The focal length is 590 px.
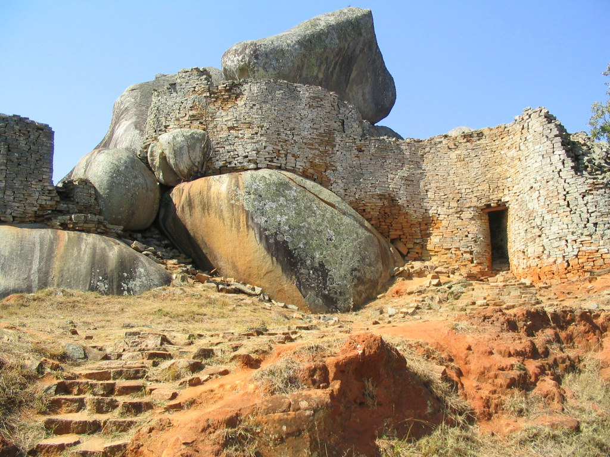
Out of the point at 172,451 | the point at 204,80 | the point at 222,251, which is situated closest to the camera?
the point at 172,451

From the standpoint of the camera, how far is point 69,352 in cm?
637

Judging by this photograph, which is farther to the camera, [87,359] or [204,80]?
[204,80]

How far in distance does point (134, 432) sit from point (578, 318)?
598 centimetres

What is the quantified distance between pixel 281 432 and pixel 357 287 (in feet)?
24.4

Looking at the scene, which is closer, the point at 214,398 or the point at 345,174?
the point at 214,398

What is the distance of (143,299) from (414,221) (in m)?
7.05

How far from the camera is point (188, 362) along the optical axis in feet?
20.3

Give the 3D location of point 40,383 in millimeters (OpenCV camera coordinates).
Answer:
(-2483, 1455, 5547)

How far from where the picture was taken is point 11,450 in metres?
4.64

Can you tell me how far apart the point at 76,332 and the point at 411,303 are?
6.39 meters

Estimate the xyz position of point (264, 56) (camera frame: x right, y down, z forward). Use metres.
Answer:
(-1.23, -5.28, 18.11)

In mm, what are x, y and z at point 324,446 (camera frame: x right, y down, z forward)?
(168, 1843, 4992)

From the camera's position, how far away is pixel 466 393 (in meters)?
6.24

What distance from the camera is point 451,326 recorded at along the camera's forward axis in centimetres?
750

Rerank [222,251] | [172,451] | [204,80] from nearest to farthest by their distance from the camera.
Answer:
[172,451] < [222,251] < [204,80]

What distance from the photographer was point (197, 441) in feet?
15.7

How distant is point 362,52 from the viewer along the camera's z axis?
20797 mm

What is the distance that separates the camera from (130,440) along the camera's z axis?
4.90 meters

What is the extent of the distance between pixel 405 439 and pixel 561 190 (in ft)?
29.9

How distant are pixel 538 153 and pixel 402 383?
9.17 metres

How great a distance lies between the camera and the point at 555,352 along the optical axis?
7324 mm

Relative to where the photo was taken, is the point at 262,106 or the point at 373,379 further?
the point at 262,106
